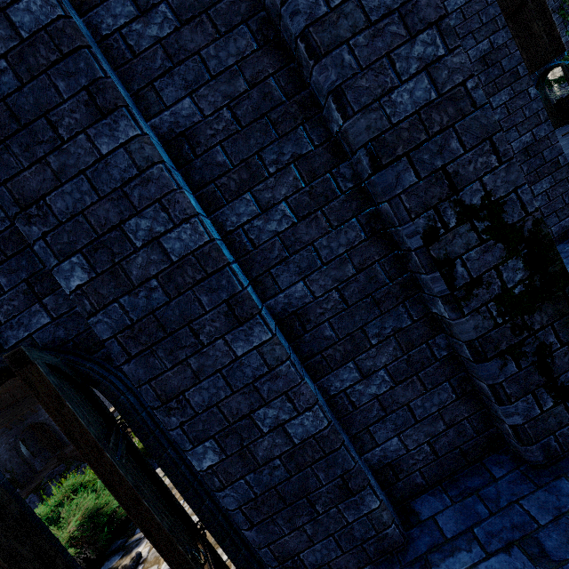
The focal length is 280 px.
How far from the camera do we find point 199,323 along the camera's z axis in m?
1.86

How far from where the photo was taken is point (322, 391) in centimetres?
225

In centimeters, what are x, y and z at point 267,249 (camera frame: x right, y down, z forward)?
(-13, -26, 210)

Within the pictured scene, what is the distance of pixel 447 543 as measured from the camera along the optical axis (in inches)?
79.2

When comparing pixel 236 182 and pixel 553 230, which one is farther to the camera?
pixel 553 230

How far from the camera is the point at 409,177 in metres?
1.79

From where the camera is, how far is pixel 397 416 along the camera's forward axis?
7.55 ft

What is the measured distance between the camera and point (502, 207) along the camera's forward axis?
6.02 feet

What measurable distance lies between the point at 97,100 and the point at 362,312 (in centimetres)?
220

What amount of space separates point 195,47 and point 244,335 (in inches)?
77.4

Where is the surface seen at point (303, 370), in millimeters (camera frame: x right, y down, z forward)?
(144, 644, 2137)

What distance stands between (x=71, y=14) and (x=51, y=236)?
1.30m

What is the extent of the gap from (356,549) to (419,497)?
2.26ft

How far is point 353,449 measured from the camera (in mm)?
2186

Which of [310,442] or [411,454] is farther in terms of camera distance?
[411,454]

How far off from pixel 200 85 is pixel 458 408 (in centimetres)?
311

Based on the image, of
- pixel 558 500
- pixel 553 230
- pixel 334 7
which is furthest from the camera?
pixel 553 230

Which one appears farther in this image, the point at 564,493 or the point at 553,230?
the point at 553,230

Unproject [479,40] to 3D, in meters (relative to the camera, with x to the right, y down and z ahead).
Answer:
(2.96, -3.70, 4.31)

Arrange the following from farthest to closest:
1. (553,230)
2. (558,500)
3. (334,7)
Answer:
1. (553,230)
2. (558,500)
3. (334,7)

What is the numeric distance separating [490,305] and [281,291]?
4.69ft

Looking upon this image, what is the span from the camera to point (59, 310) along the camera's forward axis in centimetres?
220

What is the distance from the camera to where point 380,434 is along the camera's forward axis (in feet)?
7.59
